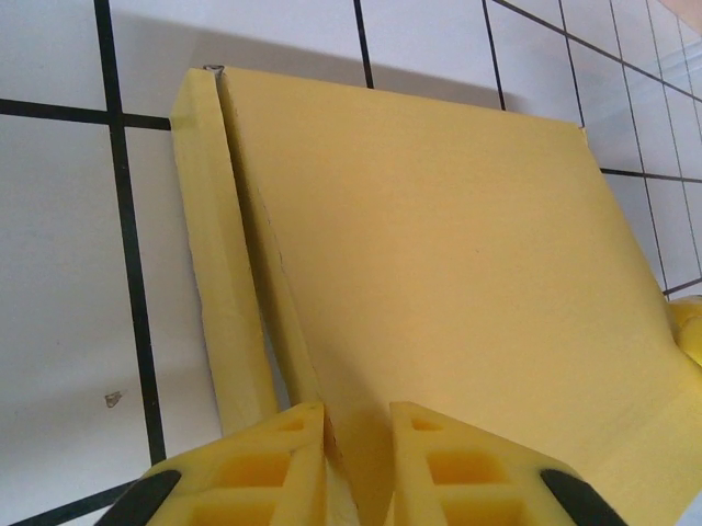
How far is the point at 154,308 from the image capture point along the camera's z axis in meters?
0.121

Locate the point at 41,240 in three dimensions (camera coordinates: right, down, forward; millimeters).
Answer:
(-77, -6, 107)

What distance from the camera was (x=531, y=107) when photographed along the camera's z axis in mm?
264

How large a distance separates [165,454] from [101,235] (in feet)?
0.203

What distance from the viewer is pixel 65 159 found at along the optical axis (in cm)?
11.3

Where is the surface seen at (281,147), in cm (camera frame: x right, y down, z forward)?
(-1.7, -3.0, 11.0)

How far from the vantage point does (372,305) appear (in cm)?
10.7

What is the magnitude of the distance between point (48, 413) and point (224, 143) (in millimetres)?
78

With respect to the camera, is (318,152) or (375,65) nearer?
(318,152)

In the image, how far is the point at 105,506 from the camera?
0.354 feet

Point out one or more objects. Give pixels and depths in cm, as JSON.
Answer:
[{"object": "narrow side strip", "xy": [214, 263], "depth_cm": 11.1}]

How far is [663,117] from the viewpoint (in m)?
0.416

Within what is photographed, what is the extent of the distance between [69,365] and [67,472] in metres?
0.026

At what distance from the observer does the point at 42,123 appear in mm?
111

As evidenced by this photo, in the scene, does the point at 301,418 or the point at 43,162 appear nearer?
the point at 301,418

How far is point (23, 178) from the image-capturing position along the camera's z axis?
10.7cm

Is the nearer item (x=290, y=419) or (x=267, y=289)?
(x=290, y=419)

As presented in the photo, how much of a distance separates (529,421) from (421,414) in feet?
0.189
